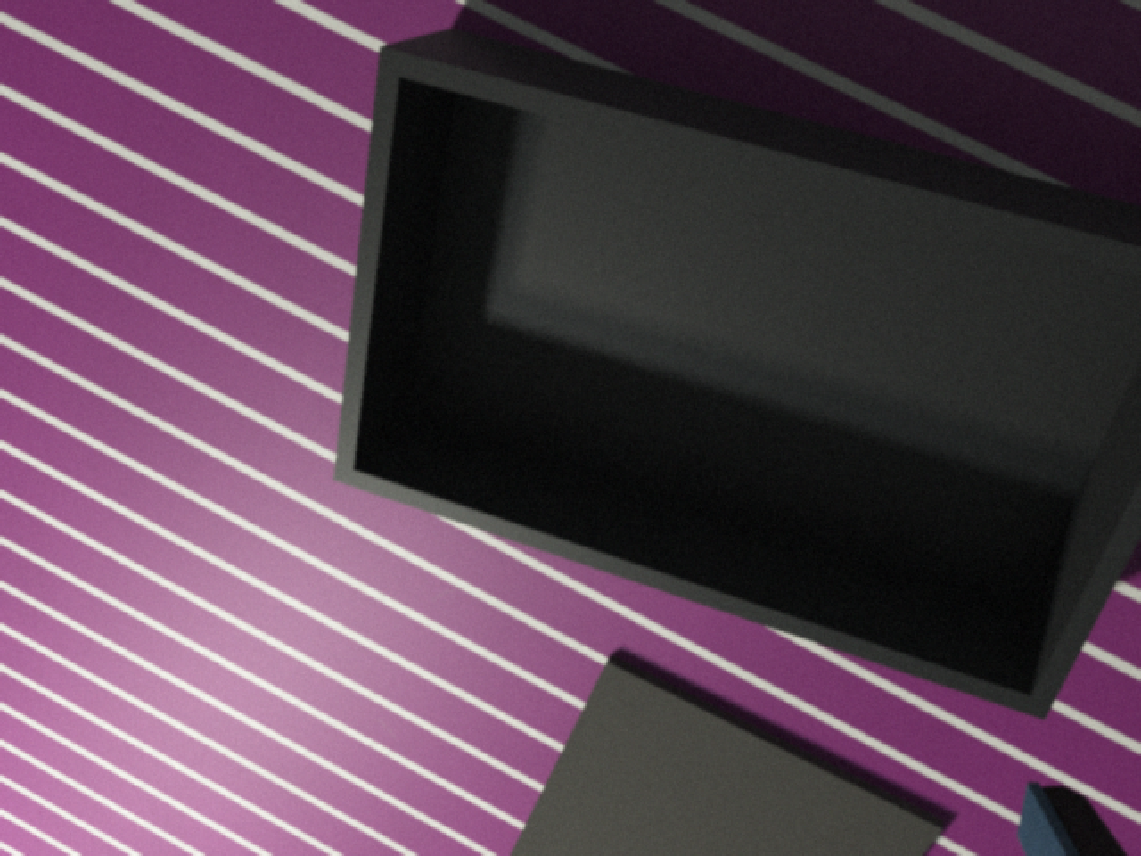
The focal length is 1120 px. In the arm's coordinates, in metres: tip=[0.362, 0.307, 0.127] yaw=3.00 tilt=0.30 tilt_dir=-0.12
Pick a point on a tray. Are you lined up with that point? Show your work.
Tray: at (749, 361)
Going straight down, the gripper lands at: (705, 356)
Error right in the picture ≈ 0.009 m
Error up in the picture ≈ 0.000 m
Picture right, in the arm's axes = (cos(yaw), sin(yaw)) = (cos(3.00), sin(3.00)) = (-0.990, 0.141)
Picture up, in the arm's axes = (-sin(yaw), cos(yaw)) = (-0.141, -0.990)
Move = error right × picture right + error up × picture up = 0.009 × (-0.990, 0.141) + 0.000 × (-0.141, -0.990) = (-0.009, 0.001) m
New position = tip + move = (0.362, 0.307) + (-0.009, 0.001) = (0.353, 0.308) m
Length of the move = √((-0.009)² + 0.001²) = 0.009 m
Lined up (within 0.02 m)? 0.009 < 0.02, so yes
